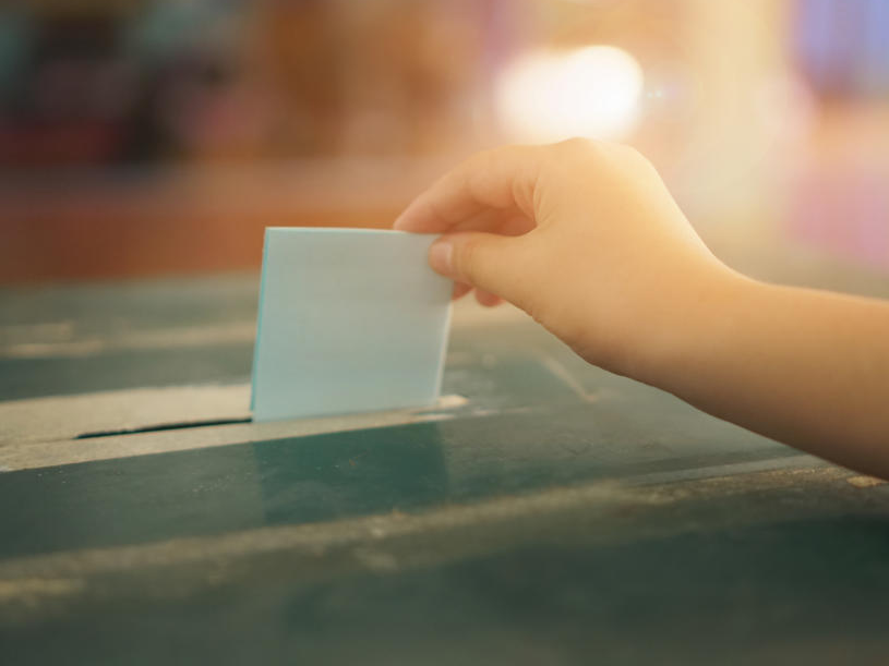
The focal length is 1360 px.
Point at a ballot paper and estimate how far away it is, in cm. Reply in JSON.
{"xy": [347, 324], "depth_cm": 50.3}
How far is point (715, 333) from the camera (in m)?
0.417
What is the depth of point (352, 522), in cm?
40.8
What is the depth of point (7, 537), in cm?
40.0
